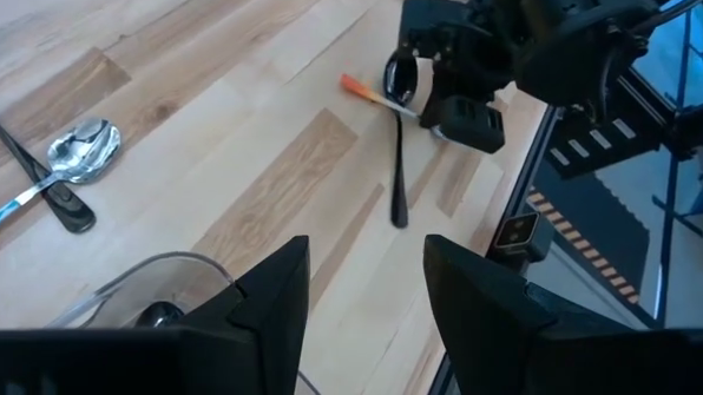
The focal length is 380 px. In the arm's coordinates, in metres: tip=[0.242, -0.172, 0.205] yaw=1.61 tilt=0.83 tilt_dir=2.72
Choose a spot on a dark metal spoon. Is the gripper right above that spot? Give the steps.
Dark metal spoon: pixel (73, 212)
Where the gripper would land: (224, 305)
Gap right in the picture: about -0.110 m
Gap up in the picture: about 0.059 m
Picture right, in the arm's axes = (cos(yaw), sin(yaw)) = (cos(1.61), sin(1.61)) = (-0.039, 0.999)
Picture up, in the arm's axes = (-sin(yaw), cos(yaw)) = (-0.999, -0.039)
Move = gap right * picture right + gap up * picture up = -0.110 * (-0.039, 0.999) + 0.059 * (-0.999, -0.039) = (-0.055, -0.112) m
Target = tip + move = (0.242, -0.172) + (-0.055, -0.112) = (0.187, -0.284) m
Length of the move = sqrt((-0.055)^2 + (-0.112)^2) = 0.125 m
Lined up (within 0.02 m)? 0.125 >= 0.02, so no
